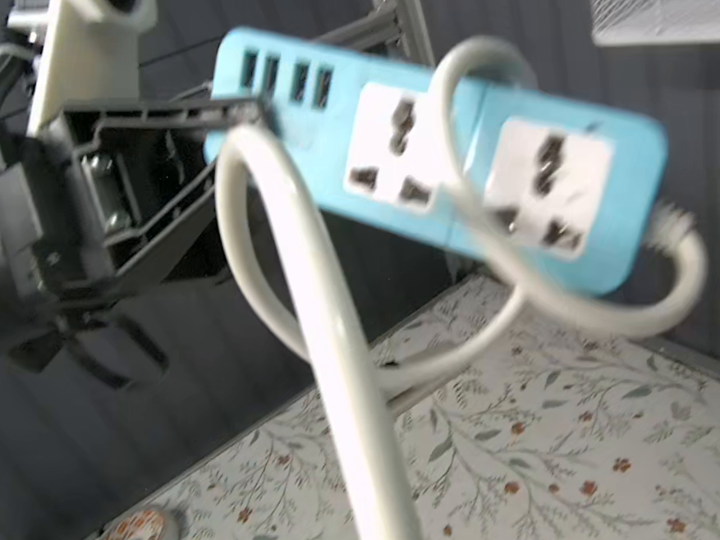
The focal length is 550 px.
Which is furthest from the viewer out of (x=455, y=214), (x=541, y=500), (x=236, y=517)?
(x=236, y=517)

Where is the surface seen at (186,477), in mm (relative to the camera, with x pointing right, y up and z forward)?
(-222, -257, 752)

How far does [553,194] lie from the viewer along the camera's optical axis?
16.2 centimetres

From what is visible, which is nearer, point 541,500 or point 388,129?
point 388,129

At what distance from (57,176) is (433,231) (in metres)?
0.142

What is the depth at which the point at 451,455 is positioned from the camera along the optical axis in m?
0.591

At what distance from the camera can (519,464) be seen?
1.781ft

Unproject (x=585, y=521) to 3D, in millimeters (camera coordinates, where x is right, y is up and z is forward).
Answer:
(205, -212, 462)

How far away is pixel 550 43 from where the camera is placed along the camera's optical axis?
0.596 metres

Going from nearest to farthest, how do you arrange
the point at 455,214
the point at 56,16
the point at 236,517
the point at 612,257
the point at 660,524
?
the point at 612,257, the point at 455,214, the point at 56,16, the point at 660,524, the point at 236,517

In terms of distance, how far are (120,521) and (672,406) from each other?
0.636 metres

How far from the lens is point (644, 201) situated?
0.149 meters

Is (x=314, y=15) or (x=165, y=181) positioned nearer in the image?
(x=165, y=181)

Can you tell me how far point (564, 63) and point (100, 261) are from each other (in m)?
0.531

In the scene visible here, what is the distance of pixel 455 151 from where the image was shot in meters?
0.172

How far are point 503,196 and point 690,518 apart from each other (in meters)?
0.412

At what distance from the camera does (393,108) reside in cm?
18.6

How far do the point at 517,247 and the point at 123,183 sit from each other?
5.88 inches

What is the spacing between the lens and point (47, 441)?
729 mm

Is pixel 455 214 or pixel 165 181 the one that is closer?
pixel 455 214

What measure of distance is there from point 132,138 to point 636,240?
183 mm

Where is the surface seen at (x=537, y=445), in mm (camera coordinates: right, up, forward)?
(190, -173, 555)

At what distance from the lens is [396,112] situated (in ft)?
0.609
